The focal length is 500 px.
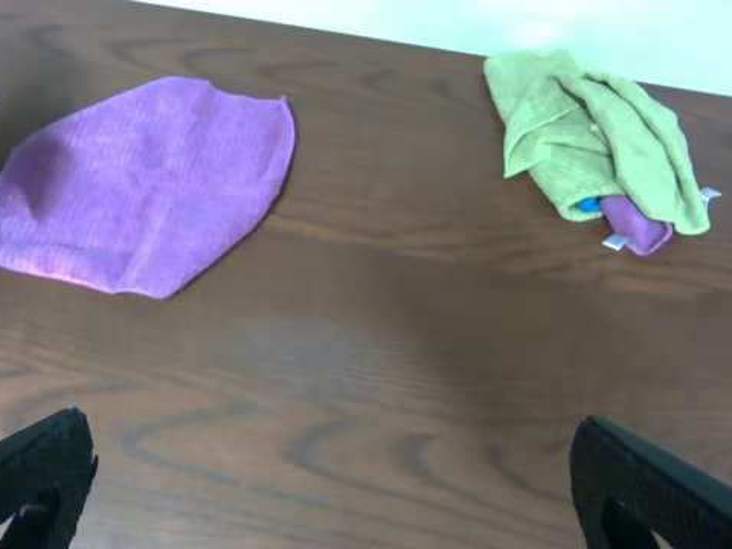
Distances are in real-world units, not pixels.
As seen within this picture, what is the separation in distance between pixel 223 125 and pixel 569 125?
1.279 ft

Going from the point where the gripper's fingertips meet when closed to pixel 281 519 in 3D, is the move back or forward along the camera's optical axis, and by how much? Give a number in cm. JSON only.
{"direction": "forward", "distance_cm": 28.9}

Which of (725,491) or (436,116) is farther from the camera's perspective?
(436,116)

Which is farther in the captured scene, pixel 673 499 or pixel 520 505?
pixel 520 505

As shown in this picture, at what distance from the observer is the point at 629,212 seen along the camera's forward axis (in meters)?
0.544

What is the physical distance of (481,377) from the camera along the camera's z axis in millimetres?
467

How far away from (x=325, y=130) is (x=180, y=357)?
1.036 ft

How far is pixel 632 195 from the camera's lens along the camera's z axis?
533 millimetres

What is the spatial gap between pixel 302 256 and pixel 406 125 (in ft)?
0.752

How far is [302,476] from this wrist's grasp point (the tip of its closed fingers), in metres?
0.337

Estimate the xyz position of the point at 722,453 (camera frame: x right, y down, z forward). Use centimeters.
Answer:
(31.7, 16.0, 46.6)

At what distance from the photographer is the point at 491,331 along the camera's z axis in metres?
0.492

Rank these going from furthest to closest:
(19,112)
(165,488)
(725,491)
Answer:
(19,112) → (165,488) → (725,491)

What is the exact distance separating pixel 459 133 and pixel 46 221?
0.477 meters

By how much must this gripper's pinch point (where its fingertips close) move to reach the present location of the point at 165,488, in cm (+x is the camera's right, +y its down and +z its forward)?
(-15.1, 13.6, 28.6)

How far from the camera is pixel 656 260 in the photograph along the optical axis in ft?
1.850

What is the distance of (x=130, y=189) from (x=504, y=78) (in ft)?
1.573

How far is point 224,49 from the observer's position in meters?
0.638

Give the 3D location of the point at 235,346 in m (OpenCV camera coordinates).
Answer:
(-0.120, 0.066, 0.445)

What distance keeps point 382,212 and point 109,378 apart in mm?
316

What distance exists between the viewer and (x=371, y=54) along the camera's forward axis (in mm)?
671

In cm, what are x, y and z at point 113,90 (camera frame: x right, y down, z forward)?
(-30.7, -22.4, 57.4)

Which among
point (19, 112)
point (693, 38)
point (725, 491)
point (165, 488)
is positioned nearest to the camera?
point (725, 491)

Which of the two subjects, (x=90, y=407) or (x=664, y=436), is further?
(x=664, y=436)

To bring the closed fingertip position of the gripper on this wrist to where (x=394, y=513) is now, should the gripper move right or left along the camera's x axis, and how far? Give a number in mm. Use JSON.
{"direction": "right", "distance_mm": 30}

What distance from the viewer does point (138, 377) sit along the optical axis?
418 mm

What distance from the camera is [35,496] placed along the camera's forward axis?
75 millimetres
